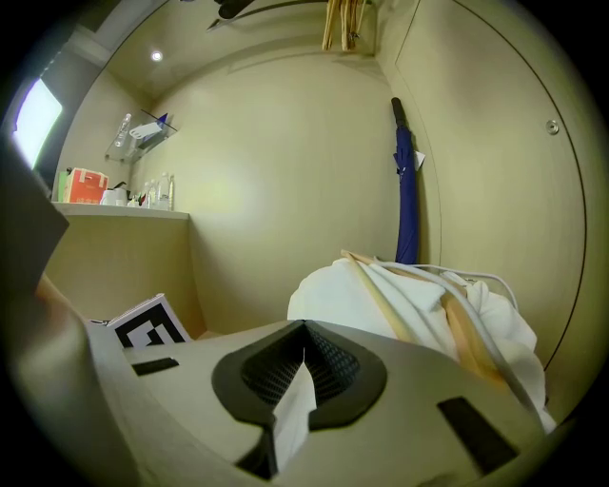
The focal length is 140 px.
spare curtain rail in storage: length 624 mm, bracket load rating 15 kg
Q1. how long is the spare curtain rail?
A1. 624 mm

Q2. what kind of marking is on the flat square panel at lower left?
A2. It has a blocky black and white pattern, like a fiducial marker.

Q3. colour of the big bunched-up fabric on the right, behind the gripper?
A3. mostly white

Q4. What's the depth of the blue folded umbrella seen at (405, 190) in this frame, in cm?
A4. 35.7 centimetres

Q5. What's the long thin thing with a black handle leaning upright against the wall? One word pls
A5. Umbrella

